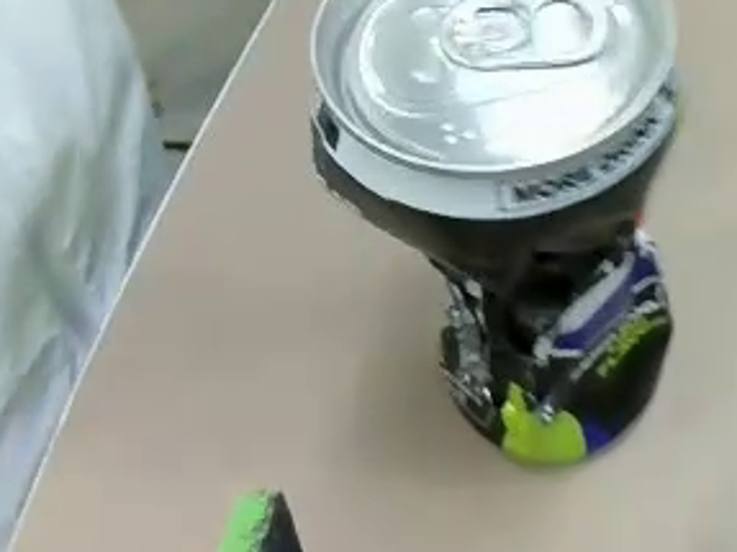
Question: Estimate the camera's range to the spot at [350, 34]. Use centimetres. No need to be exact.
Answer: about 14 centimetres

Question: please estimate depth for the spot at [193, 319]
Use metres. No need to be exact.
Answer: about 0.27 metres

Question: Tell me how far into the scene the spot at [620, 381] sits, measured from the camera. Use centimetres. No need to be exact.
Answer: about 21 centimetres

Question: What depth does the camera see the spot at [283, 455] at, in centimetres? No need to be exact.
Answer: about 24 centimetres

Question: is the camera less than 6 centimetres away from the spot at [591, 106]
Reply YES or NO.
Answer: NO

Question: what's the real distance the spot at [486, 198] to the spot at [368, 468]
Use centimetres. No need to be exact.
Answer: about 13 centimetres

